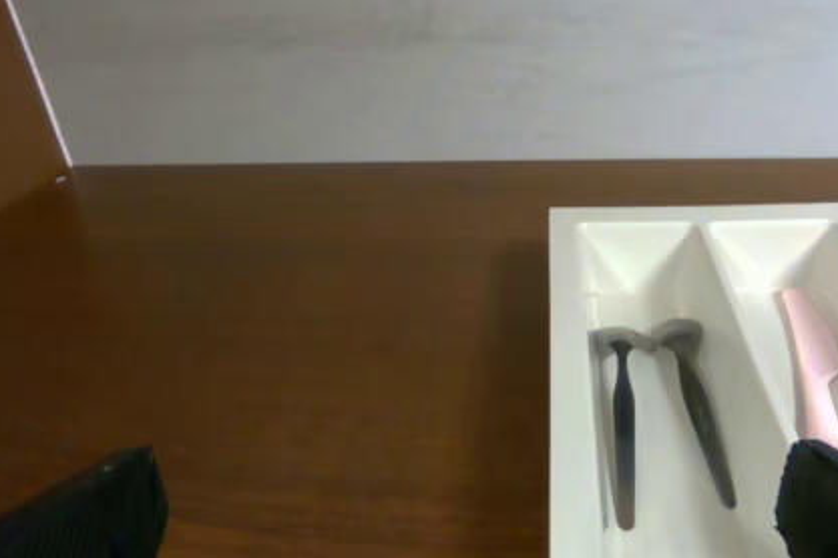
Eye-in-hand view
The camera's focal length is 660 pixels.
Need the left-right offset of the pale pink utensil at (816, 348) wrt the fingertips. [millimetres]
Probably 186 millimetres right.
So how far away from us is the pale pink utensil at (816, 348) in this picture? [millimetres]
It's about 355 millimetres away.
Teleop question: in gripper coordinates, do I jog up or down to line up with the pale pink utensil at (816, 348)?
Move down.
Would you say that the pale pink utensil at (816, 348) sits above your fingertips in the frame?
Yes.
